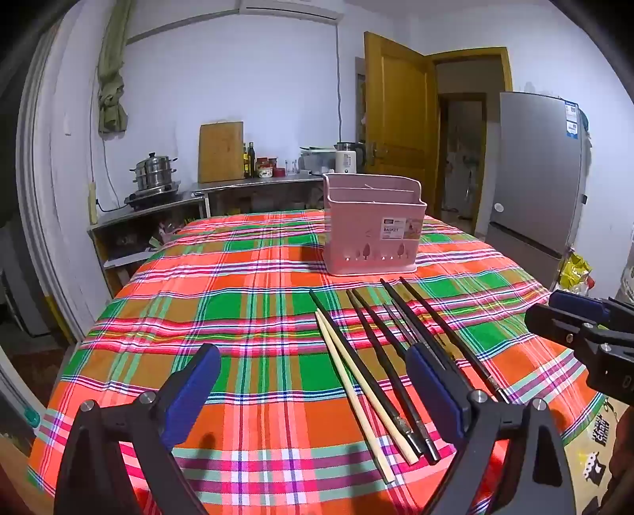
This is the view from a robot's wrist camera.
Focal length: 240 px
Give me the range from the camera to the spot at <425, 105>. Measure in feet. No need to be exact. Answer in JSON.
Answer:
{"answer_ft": 5}
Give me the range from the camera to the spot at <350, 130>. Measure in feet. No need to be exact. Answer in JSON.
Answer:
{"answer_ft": 6}
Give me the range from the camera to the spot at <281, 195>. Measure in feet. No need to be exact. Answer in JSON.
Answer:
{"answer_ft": 6}
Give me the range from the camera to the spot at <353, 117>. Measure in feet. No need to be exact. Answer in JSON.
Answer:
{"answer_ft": 6}
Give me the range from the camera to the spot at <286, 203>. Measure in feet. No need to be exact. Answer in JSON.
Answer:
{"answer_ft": 6}
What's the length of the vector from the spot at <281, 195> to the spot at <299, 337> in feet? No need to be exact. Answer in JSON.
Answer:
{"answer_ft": 5}
